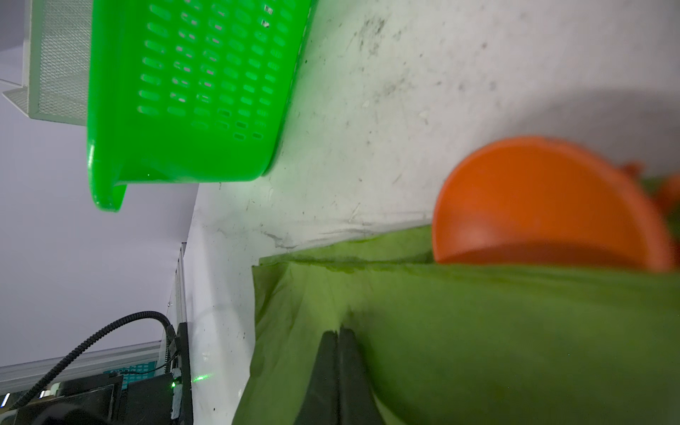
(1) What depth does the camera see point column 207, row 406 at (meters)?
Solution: 0.246 meters
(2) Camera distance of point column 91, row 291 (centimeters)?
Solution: 52.2 centimeters
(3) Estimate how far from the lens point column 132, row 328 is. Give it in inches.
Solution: 23.6 inches
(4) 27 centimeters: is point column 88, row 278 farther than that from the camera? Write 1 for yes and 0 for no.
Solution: 1
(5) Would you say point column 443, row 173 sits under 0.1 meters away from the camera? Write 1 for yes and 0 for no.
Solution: 1
